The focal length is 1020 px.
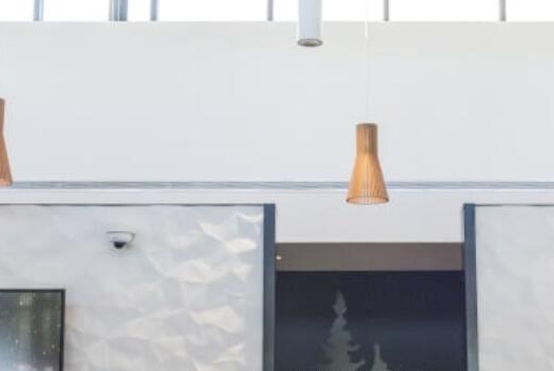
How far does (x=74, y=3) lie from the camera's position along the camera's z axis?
642 cm

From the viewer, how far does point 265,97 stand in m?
6.01

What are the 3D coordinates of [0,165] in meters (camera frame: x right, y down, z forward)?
(-1.10, -0.08, 4.15)

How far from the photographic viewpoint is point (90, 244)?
5828 millimetres

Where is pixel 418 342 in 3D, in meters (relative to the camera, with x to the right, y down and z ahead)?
(0.83, 0.92, 5.87)

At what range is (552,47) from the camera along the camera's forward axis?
5.95 meters

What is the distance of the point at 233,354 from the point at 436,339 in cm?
119

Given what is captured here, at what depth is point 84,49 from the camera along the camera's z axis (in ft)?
20.1

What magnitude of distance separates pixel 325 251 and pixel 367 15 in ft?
4.81

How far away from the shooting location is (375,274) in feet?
19.5

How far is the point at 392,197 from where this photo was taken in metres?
5.85

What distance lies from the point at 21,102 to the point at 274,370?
2.14m

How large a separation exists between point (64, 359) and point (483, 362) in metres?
2.32

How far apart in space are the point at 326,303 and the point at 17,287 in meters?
1.74

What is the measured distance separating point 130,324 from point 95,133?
114 cm

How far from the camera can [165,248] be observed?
581 centimetres

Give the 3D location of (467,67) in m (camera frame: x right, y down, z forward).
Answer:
(1.12, -0.69, 5.96)

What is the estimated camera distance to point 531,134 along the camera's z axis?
5.87 m
